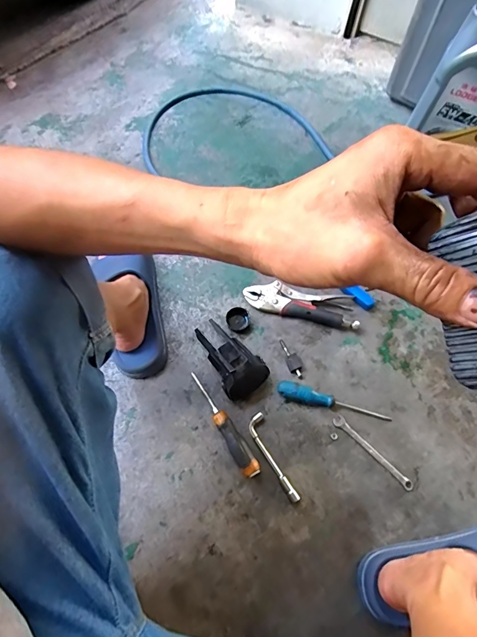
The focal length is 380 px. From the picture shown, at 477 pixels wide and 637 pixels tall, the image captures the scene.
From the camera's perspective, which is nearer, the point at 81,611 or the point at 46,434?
the point at 46,434

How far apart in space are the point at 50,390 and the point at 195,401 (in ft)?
1.355

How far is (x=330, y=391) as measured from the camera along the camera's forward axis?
2.202 ft

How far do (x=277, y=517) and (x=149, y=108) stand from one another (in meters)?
0.983

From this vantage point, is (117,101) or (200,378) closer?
(200,378)

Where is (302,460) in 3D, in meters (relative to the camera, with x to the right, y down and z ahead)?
(0.106, 0.232, 0.628)

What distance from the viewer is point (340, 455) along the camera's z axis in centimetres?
63.0

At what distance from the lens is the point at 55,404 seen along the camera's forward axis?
0.259 metres

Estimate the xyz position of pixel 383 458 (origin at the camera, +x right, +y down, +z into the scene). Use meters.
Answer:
(0.238, 0.229, 0.627)

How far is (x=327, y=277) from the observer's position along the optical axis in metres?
0.182

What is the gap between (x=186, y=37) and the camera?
1130 mm

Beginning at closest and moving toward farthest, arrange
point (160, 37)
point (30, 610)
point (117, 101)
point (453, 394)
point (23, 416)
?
point (23, 416)
point (30, 610)
point (453, 394)
point (117, 101)
point (160, 37)

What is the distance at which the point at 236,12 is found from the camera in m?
1.142

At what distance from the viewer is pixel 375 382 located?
0.677 metres

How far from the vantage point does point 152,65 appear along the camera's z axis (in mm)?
1071

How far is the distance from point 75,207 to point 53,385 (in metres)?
0.120

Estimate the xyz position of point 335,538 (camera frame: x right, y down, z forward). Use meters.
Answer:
(0.150, 0.337, 0.588)

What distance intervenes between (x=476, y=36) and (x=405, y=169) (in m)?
0.708

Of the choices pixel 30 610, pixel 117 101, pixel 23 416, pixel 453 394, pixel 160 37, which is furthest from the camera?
pixel 160 37

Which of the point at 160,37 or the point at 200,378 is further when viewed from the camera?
the point at 160,37

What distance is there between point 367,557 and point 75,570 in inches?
17.93

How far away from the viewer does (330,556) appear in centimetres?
57.7

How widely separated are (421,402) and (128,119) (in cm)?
94.0
